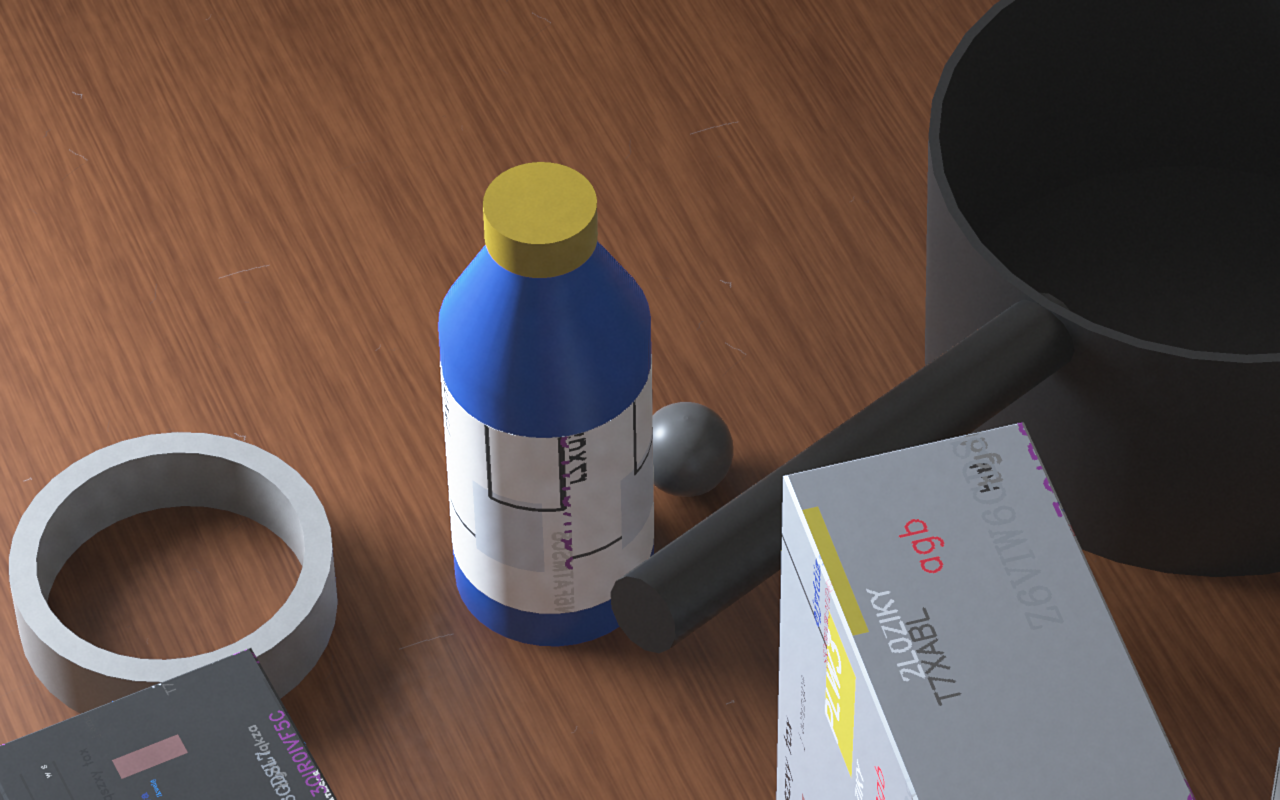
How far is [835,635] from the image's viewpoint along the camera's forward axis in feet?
3.243

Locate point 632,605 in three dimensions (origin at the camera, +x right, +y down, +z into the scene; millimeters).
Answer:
(-2, 52, 1112)

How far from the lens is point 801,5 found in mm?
1424

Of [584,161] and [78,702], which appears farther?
[584,161]

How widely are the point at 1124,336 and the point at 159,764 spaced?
0.333 meters

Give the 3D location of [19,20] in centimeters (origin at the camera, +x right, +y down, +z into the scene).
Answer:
(-20.1, -12.3, 142.4)

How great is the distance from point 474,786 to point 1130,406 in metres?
0.210

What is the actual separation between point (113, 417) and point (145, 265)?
62mm

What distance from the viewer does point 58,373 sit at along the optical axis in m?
1.322

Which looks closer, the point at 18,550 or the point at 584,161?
the point at 18,550

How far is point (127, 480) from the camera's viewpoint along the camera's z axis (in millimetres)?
1273

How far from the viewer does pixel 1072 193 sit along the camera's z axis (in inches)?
53.59

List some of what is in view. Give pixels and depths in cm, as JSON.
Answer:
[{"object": "ball", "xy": [690, 449], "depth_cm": 126.7}]

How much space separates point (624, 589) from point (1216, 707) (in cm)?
21.0

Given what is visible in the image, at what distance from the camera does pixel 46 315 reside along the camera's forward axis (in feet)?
4.388

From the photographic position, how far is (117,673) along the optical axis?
1215 millimetres

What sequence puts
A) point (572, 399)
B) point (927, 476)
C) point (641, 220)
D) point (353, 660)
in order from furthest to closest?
point (641, 220) → point (353, 660) → point (572, 399) → point (927, 476)

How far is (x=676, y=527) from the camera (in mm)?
1279
